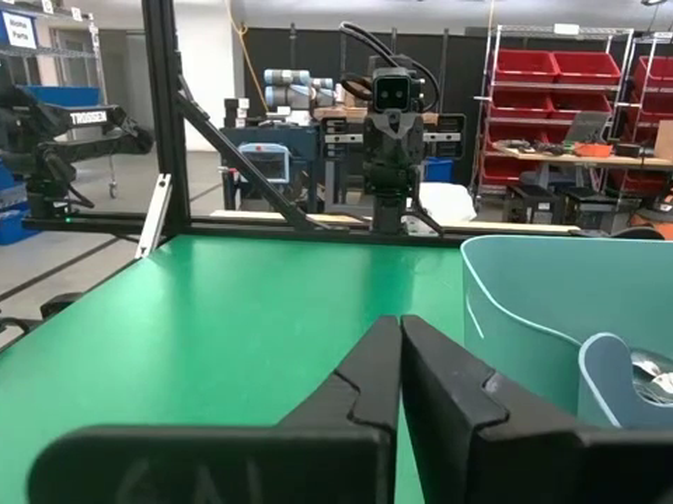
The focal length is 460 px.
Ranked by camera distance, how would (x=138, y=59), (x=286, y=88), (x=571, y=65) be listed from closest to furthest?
(x=286, y=88), (x=571, y=65), (x=138, y=59)

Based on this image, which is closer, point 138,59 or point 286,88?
point 286,88

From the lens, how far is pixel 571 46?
3.936 m

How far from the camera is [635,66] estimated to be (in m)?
3.868

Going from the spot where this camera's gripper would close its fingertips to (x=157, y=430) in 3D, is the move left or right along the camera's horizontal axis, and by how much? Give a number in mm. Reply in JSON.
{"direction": "left", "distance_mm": 29}

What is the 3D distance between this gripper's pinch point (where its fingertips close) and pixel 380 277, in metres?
0.506

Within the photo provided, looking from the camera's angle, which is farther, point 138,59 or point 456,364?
point 138,59

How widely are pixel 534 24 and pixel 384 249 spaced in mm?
4322

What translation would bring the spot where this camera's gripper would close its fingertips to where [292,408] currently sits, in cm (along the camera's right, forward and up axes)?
(-4.9, 24.6, -10.3)

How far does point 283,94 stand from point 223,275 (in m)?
2.312

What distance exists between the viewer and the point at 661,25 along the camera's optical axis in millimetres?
3941

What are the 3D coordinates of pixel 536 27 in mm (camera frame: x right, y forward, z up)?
(1777, 3954, 1997)

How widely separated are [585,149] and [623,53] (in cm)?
187.1

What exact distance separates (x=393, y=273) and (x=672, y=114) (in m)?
4.428

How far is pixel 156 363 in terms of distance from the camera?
411 mm

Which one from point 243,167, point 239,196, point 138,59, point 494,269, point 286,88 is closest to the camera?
point 494,269

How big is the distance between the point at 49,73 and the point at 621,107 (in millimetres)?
4892

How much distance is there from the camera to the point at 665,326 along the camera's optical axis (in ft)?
1.351

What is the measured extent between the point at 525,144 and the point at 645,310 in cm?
303.3

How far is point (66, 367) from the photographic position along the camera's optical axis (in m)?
0.402

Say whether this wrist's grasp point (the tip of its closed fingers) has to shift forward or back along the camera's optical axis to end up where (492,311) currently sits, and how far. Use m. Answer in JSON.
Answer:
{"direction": "forward", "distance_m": 0.165}

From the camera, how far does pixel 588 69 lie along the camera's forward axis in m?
3.776

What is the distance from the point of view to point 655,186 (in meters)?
3.061

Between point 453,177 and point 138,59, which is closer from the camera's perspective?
point 453,177

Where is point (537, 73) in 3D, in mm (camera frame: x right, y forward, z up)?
(1720, 3803, 1525)

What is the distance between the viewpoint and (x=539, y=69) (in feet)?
12.628

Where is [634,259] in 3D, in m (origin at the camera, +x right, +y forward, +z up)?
(0.273, 0.402, -0.007)
